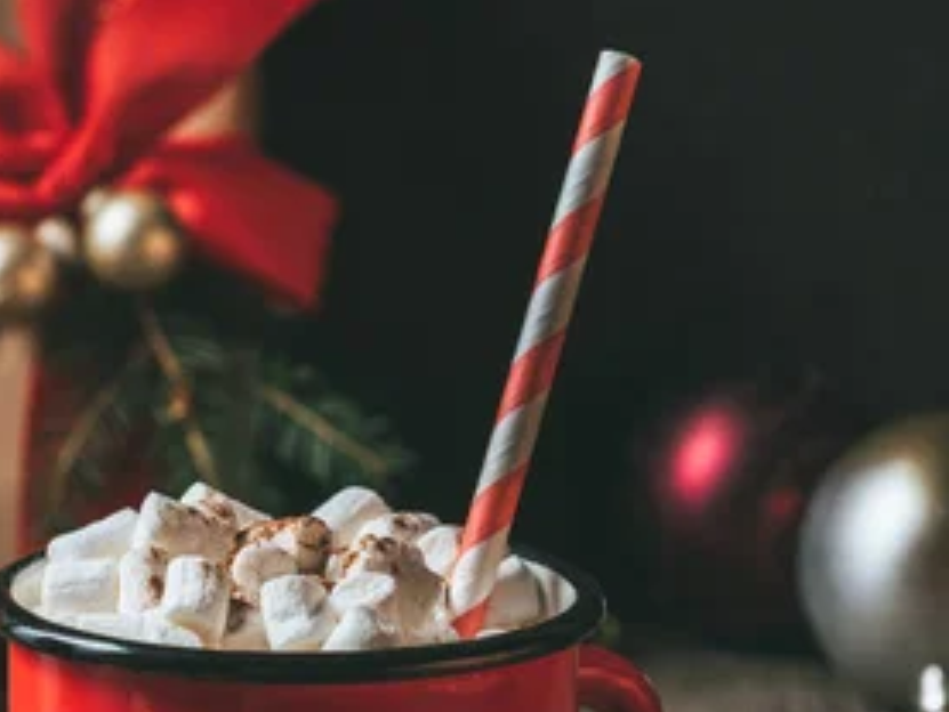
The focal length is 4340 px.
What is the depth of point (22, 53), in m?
0.943
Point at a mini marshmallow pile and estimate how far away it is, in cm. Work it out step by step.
Position in the image: (265, 580)
Opposite edges: (25, 573), (539, 580)
Span in pixels = √((539 - 25)² + (580 - 573)²) = 514 px
Real span ≈ 7.1 cm
Distance = focal length · real span / span in pixels = 4340 · 7.1 / 514 = 59.9 cm
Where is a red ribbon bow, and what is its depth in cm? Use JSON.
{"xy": [73, 63], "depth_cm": 93.9}
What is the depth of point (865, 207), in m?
0.971
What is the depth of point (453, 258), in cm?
97.8
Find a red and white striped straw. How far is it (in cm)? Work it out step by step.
Position in the image: (539, 340)
Opposite edges: (464, 634), (621, 53)
Span in pixels = √((621 - 464)² + (634 - 53)²) = 602 px
Real span ≈ 8.3 cm
Distance = focal length · real span / span in pixels = 4340 · 8.3 / 602 = 59.8 cm
